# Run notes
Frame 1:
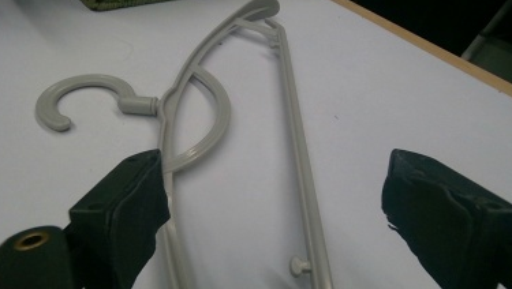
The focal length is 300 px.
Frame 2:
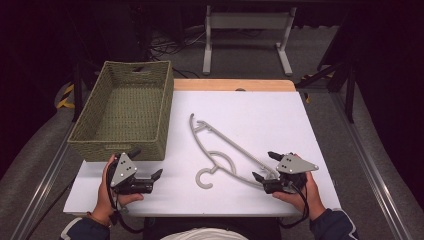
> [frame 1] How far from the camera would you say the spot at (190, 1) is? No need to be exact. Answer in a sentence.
I'd estimate 0.37 m.
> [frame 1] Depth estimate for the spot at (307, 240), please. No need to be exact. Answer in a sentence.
It's roughly 0.17 m from the lens.
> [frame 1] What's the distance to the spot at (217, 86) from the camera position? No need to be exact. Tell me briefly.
Approximately 0.26 m.
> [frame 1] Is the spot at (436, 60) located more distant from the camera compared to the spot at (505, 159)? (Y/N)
Y
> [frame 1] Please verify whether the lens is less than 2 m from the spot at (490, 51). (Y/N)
Y
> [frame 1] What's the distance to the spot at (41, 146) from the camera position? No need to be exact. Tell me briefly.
Roughly 0.18 m from the viewpoint.
